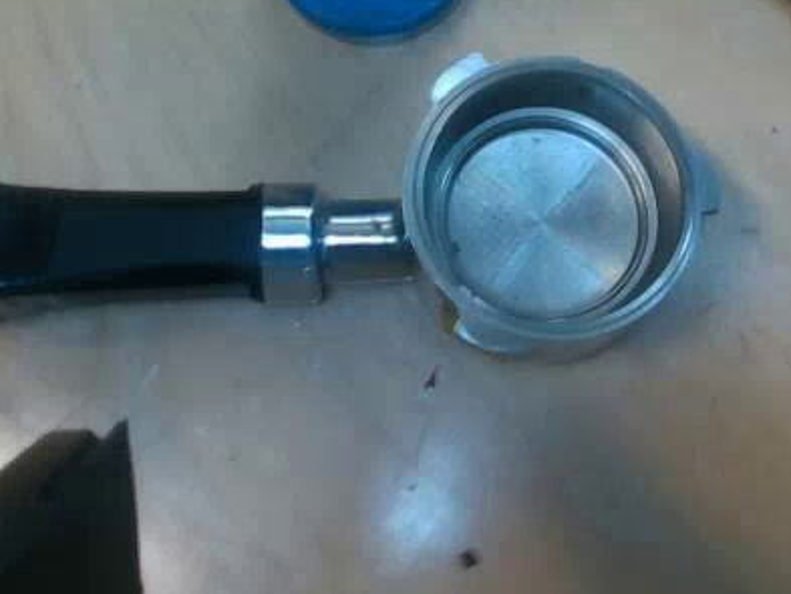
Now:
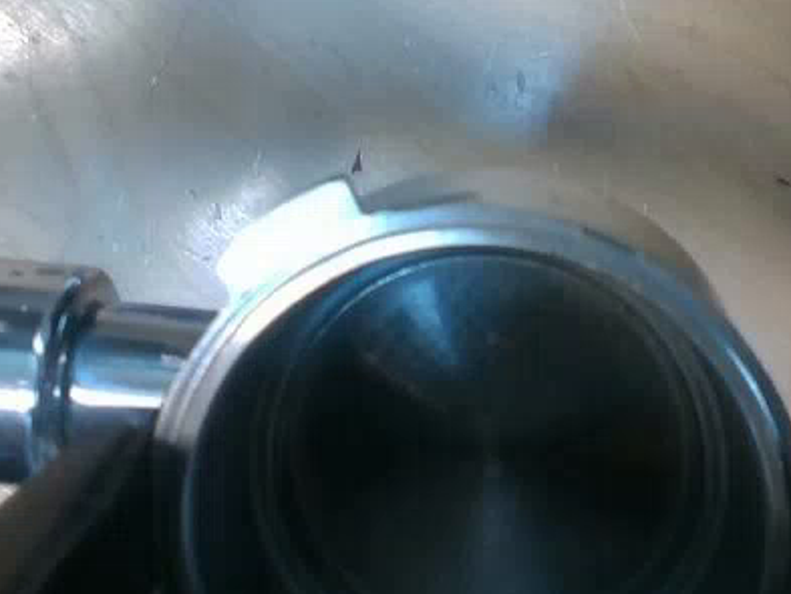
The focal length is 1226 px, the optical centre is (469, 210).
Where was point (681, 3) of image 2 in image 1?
out of view
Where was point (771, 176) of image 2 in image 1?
out of view
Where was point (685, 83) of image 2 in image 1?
out of view
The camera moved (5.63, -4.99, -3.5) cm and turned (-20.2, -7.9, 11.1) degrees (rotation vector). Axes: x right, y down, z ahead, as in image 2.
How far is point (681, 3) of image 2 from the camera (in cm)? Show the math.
In image 1: out of view, so can't triangulate
Estimated depth ≈ 29.0 cm
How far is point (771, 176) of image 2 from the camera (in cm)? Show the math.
In image 1: out of view, so can't triangulate
Estimated depth ≈ 29.2 cm
